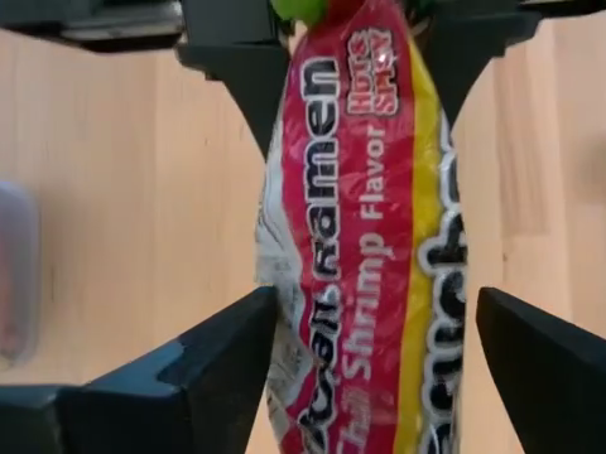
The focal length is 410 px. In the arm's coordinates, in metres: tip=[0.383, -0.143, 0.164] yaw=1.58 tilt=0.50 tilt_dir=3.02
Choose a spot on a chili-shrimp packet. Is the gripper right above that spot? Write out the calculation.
Chili-shrimp packet: at (365, 227)
Spot straight below the gripper: (374, 301)
Offset right in the image: about -0.005 m
Offset up in the image: about 0.017 m
Image right, in the arm's axes = (cos(yaw), sin(yaw)) = (cos(1.58), sin(1.58)) = (-0.009, 1.000)
Image up, in the arm's axes = (-sin(yaw), cos(yaw)) = (-1.000, -0.009)
Move = offset right * image right + offset up * image up = -0.005 * (-0.009, 1.000) + 0.017 * (-1.000, -0.009) = (-0.017, -0.005) m
Goal = tip + move = (0.383, -0.143) + (-0.017, -0.005) = (0.366, -0.148) m
Distance to move = sqrt((-0.017)^2 + (-0.005)^2) = 0.018 m
Lined up (within 0.02 m)? 0.018 < 0.02, so yes
